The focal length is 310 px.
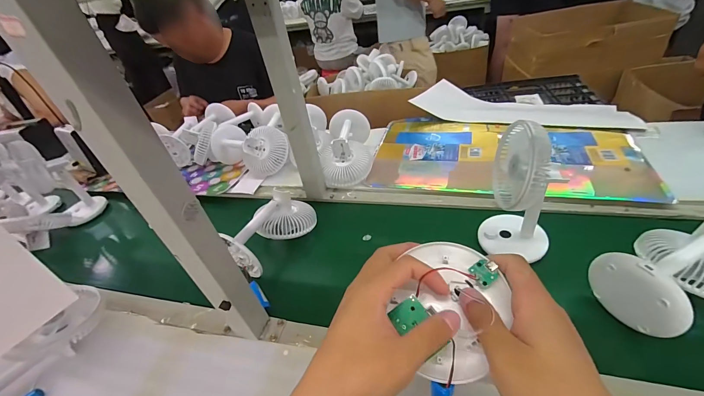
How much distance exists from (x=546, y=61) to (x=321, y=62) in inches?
65.41

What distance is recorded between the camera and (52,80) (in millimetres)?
232

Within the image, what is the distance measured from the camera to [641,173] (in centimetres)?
64.7

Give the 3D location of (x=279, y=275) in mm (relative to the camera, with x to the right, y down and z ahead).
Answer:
(-159, 171, 687)

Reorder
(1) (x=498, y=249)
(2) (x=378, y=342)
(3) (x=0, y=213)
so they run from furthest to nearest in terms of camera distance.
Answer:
(3) (x=0, y=213) > (1) (x=498, y=249) > (2) (x=378, y=342)

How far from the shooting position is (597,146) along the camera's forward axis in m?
0.723

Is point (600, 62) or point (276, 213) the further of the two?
point (600, 62)

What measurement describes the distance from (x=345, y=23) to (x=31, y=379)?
250.0 centimetres

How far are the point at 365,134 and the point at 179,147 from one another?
55.4 centimetres

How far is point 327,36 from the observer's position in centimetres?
237.5

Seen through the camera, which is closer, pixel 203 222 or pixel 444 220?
pixel 203 222

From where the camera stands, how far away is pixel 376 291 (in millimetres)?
238

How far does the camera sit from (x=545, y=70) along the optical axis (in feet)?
5.458

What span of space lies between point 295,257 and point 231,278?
274 mm

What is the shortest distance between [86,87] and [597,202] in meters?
0.776

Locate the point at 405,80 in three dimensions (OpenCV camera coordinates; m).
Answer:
(0.277, -0.607, 1.607)

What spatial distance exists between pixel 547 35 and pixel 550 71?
7.22 inches

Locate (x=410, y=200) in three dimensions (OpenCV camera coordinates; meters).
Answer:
(0.129, 0.005, 0.691)

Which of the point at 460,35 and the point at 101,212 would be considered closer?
the point at 101,212

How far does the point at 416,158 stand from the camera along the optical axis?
798mm

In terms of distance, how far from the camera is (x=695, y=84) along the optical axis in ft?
4.075

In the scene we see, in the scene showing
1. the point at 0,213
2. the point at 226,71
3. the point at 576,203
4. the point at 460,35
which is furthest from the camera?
the point at 460,35

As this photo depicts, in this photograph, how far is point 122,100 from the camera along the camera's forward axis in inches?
10.64
